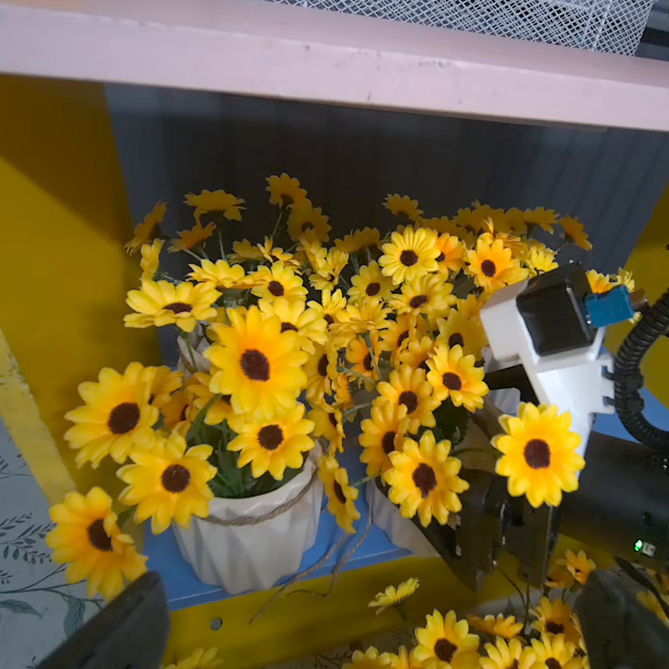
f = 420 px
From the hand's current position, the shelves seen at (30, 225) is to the left.
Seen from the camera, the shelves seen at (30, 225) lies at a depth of 15 cm.
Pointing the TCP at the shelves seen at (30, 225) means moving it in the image up.
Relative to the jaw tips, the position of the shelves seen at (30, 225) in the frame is higher.
